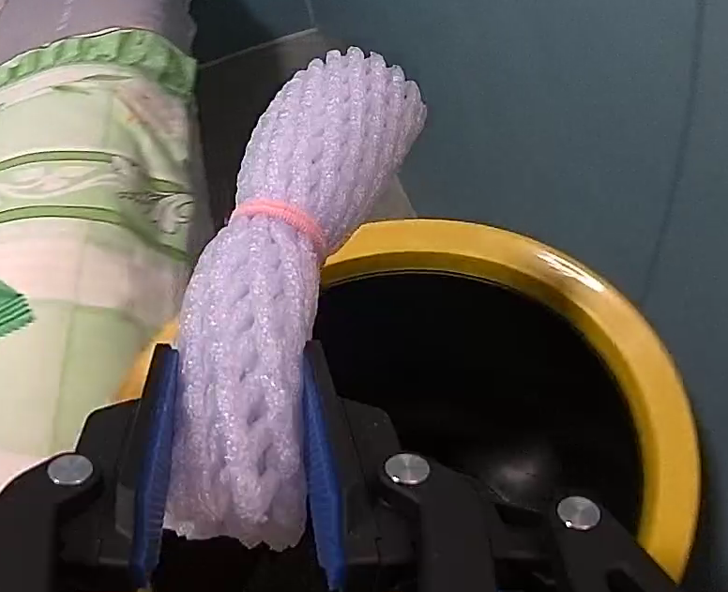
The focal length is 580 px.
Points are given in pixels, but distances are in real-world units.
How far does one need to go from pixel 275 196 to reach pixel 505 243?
7.63 inches

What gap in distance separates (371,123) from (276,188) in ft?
0.097

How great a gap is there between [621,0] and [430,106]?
48.9 cm

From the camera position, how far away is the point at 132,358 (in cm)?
36.3

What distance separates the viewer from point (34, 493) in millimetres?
68

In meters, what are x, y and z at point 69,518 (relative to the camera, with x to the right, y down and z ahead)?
(-0.039, 0.033, 0.069)

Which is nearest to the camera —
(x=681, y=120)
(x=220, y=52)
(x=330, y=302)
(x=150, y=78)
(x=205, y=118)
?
(x=681, y=120)

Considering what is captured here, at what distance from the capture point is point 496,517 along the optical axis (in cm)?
8.1

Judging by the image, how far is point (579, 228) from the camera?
0.416m

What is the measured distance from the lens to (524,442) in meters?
0.336

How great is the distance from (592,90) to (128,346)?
345 millimetres

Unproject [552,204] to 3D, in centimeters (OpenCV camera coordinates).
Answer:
(15.6, -6.9, 45.0)

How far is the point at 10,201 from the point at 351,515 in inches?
18.56

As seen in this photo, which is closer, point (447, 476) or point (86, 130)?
point (447, 476)

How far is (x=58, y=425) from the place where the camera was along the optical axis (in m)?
0.303

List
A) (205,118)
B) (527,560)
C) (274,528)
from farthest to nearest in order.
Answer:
(205,118) → (274,528) → (527,560)

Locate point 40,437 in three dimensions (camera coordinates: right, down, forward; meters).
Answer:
(-0.183, 0.090, 0.293)

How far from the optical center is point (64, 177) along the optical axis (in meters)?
0.449

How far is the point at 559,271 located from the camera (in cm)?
27.7

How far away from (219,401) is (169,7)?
103.0cm

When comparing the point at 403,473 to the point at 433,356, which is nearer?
the point at 403,473

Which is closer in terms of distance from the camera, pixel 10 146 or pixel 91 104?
pixel 10 146

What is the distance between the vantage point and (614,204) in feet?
1.149
